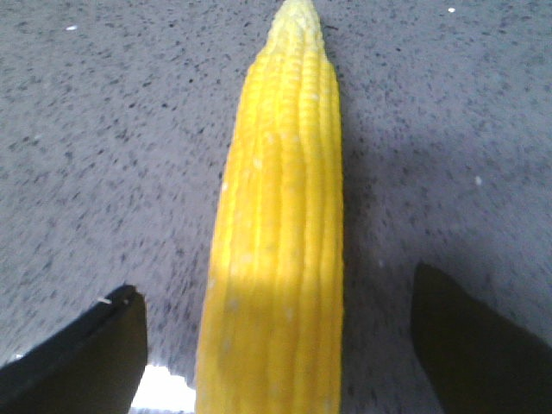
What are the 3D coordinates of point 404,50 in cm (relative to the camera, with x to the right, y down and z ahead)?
(6.4, -7.2, 20.9)

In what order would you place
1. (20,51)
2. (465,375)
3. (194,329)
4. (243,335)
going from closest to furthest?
(465,375) → (243,335) → (194,329) → (20,51)

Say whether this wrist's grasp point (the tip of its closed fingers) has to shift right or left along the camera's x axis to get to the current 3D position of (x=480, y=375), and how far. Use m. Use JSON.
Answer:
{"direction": "right", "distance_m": 0.038}

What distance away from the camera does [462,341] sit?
91 millimetres

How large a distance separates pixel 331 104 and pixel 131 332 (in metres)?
0.110

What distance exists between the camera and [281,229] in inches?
5.79

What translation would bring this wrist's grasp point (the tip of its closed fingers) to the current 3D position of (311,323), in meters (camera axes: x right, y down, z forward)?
(0.010, 0.009, 0.023)

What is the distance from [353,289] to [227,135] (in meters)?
0.090

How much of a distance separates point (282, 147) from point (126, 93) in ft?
0.310

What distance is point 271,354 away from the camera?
0.135 m

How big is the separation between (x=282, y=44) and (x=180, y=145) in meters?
0.066

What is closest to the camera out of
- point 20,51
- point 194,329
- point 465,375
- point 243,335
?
point 465,375

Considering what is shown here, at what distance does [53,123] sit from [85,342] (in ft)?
0.488

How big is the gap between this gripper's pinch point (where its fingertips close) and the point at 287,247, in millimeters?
33

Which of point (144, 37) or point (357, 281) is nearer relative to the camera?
point (357, 281)

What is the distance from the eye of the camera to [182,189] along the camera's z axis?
0.638 feet

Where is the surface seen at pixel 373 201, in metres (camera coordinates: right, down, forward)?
(0.045, 0.002, 0.193)

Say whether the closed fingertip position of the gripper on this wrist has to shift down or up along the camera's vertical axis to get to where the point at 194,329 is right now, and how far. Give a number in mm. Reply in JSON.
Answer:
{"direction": "down", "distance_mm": 24}

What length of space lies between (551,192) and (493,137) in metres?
0.035

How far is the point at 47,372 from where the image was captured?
0.074 meters

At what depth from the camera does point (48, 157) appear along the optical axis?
0.650 feet

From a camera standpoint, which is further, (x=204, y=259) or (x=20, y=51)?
(x=20, y=51)

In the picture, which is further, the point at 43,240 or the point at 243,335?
the point at 43,240

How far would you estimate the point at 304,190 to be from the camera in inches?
5.99

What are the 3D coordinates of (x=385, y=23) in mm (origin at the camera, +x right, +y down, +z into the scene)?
(56, -86, 213)

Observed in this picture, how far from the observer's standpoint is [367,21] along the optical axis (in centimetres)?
21.3

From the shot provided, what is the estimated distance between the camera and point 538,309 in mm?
182
